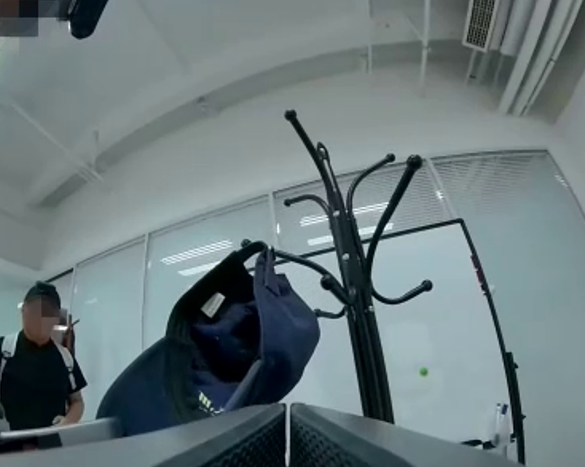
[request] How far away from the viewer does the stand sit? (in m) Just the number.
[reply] 0.406
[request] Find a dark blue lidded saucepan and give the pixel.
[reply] dark blue lidded saucepan not found
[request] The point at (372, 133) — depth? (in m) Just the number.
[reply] 1.759
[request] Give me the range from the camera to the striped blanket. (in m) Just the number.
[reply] can't see any striped blanket
